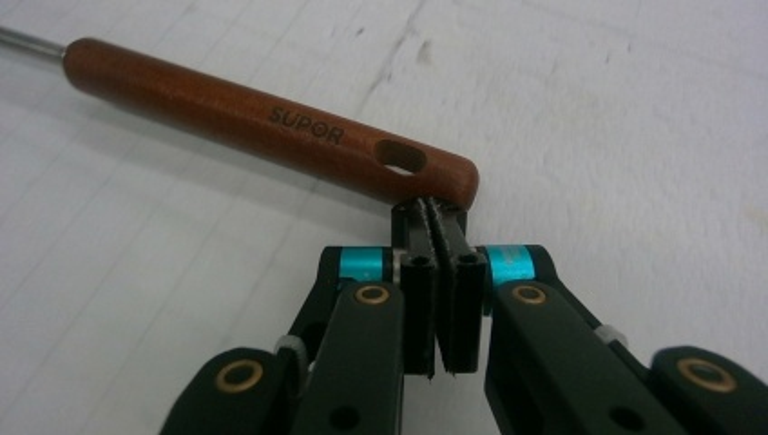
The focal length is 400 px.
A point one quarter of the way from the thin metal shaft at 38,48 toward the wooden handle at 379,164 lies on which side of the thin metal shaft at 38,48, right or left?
right
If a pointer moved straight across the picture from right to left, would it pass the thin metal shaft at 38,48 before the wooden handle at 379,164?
no
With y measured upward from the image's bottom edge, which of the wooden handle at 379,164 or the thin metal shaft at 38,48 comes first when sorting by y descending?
the thin metal shaft
